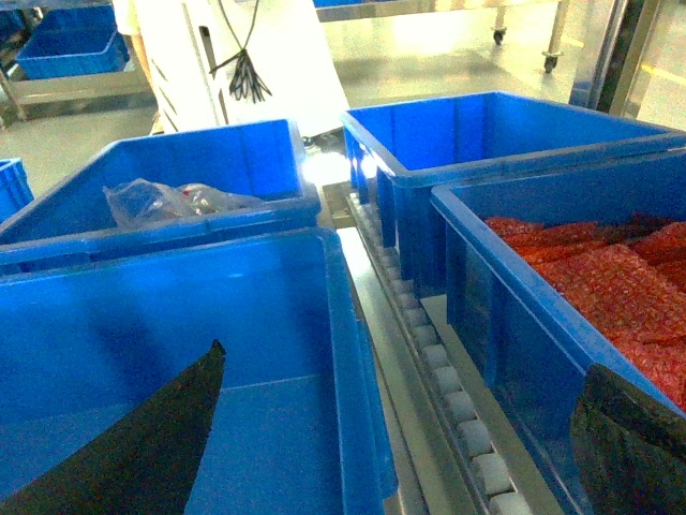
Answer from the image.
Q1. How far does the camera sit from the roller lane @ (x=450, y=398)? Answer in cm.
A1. It's about 43.1 cm away.

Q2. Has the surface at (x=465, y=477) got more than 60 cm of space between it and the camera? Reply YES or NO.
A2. NO

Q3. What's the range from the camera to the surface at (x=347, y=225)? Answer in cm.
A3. About 85.9 cm from the camera.

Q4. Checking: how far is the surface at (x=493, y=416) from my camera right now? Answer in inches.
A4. About 15.7 in.

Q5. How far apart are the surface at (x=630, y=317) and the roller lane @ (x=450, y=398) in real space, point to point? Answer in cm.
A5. Around 18.0 cm.

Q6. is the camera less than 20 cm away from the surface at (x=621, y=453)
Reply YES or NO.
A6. YES

